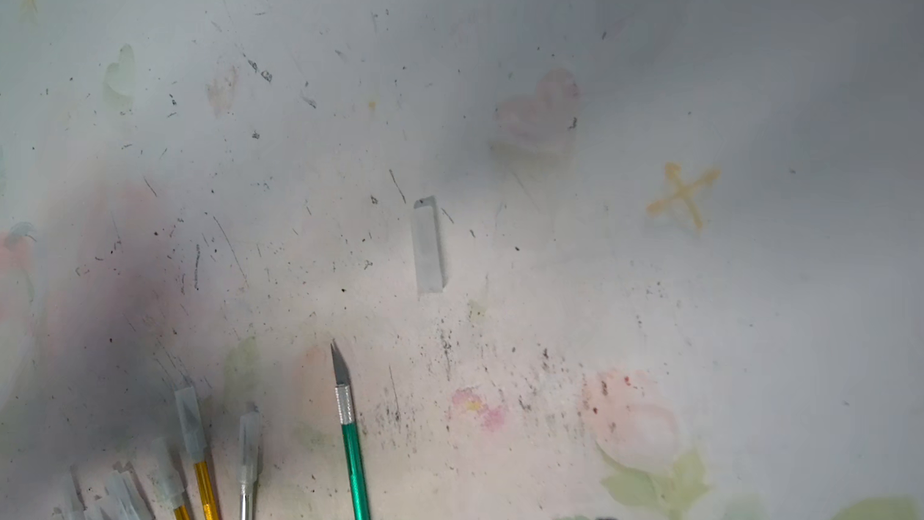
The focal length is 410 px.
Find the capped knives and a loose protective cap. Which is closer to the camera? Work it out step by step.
Capped knives: pixel (206, 500), depth ≈ 28.8 cm
Loose protective cap: pixel (429, 246), depth ≈ 20.9 cm
Comparison: 20.9 < 28.8
Closer: loose protective cap
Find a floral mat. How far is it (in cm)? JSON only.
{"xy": [765, 306], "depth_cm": 16.1}
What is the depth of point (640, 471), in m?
0.183
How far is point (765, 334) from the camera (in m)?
0.162
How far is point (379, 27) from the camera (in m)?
0.217
